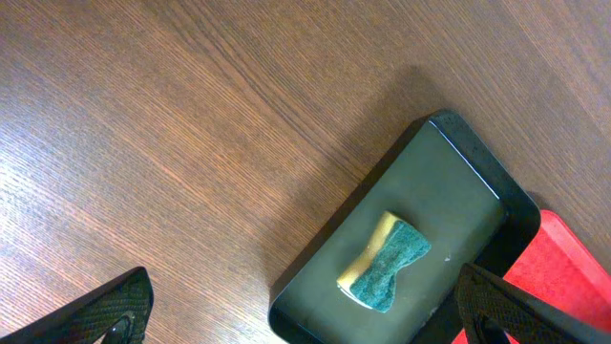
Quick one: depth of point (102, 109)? 10 in
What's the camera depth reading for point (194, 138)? 11 in
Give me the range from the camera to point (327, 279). 13 in
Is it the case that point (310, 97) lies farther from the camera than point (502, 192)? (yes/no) no
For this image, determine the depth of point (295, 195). 12 in
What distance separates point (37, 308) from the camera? 10 in
